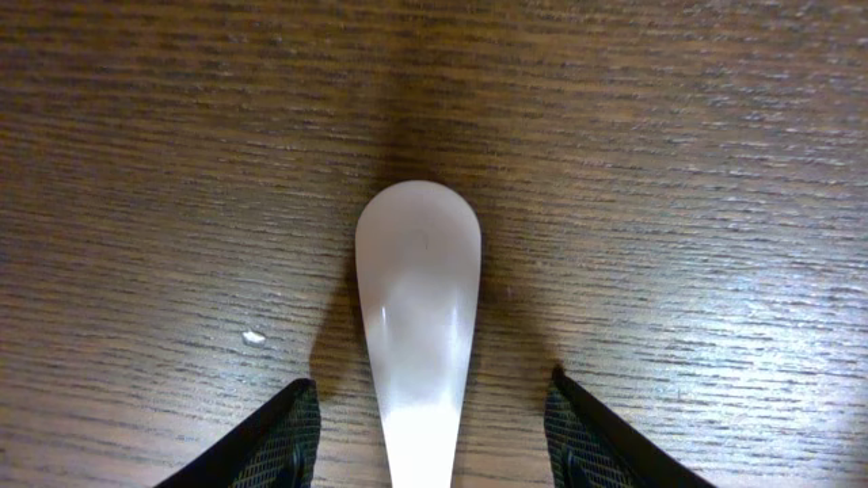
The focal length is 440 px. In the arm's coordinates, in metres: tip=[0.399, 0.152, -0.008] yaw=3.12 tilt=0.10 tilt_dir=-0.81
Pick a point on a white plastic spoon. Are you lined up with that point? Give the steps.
White plastic spoon: at (418, 312)
Where the gripper would land: (431, 401)
Gap right in the picture ≈ -0.002 m
Gap up in the picture ≈ 0.026 m
Picture right, in the arm's axes = (cos(yaw), sin(yaw)) = (cos(3.12), sin(3.12)) = (-1.000, 0.022)
Picture up, in the arm's axes = (-sin(yaw), cos(yaw)) = (-0.022, -1.000)
Move = gap right × picture right + gap up × picture up = -0.002 × (-1.000, 0.022) + 0.026 × (-0.022, -1.000) = (0.001, -0.026) m
New position = tip + move = (0.399, 0.152) + (0.001, -0.026) = (0.400, 0.126) m
Length of the move = √(0.001² + (-0.026)²) = 0.026 m
Lined up (within 0.02 m)? 0.026 ≥ 0.02, so no
